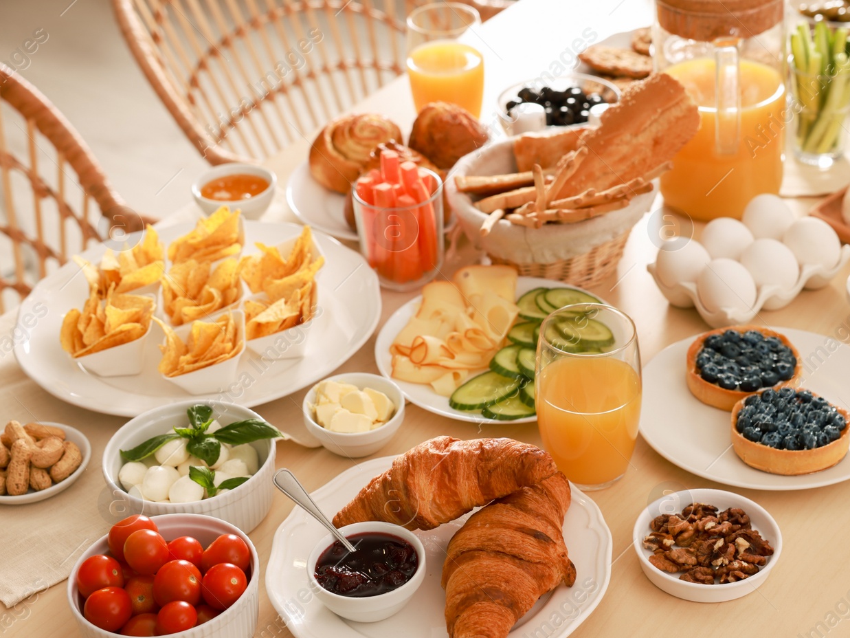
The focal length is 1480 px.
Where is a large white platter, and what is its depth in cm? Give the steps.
Pixel: (252, 373)
Edge pixels: (18, 359), (377, 310)
Apparent size = √((377 − 18)² + (359 − 310)²) = 362 px
True size ≈ 29.2 cm
Distance = focal length × true size / apparent size = 1480 × 29.2 / 362 = 119.4 cm
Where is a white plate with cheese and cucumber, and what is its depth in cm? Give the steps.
Pixel: (509, 359)
Edge pixels: (404, 396), (602, 302)
Apparent size = √((602 − 404)² + (396 − 302)²) = 219 px
True size ≈ 17.1 cm
Distance = focal length × true size / apparent size = 1480 × 17.1 / 219 = 115.6 cm
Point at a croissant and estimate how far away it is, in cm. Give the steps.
Pixel: (446, 482)
Edge pixels: (334, 517), (547, 456)
Apparent size = √((547 − 334)² + (517 − 456)²) = 222 px
True size ≈ 15.2 cm
Distance = focal length × true size / apparent size = 1480 × 15.2 / 222 = 101.3 cm
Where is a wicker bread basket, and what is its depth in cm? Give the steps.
Pixel: (551, 238)
Edge pixels: (445, 188), (619, 258)
Apparent size = √((619 − 445)² + (258 − 188)²) = 188 px
True size ≈ 15.4 cm
Distance = focal length × true size / apparent size = 1480 × 15.4 / 188 = 121.2 cm
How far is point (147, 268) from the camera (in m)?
1.201
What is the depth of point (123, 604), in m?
0.957
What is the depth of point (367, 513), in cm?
102.8
